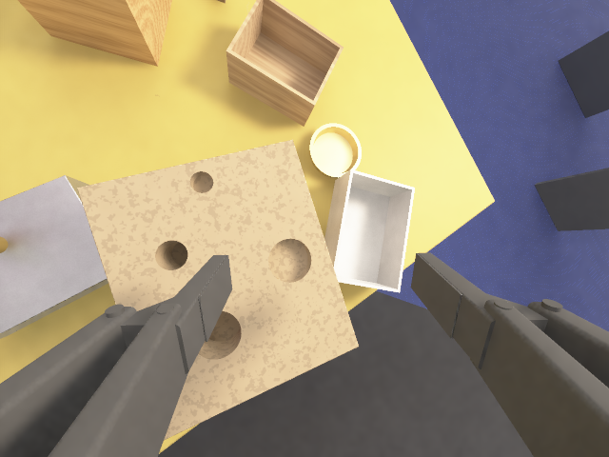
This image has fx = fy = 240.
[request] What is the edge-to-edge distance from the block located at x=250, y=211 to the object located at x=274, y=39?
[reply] 6 cm.
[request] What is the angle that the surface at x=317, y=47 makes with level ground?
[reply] 90 deg.
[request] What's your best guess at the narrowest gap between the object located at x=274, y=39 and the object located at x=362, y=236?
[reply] 6 cm.
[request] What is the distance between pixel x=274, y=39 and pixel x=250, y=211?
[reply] 20 cm.
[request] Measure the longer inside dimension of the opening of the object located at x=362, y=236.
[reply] 10 cm.
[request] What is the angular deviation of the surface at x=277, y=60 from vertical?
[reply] 90 deg.
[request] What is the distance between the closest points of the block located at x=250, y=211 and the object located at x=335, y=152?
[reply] 4 cm.
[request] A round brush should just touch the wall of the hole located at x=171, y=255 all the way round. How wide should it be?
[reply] 2 cm.
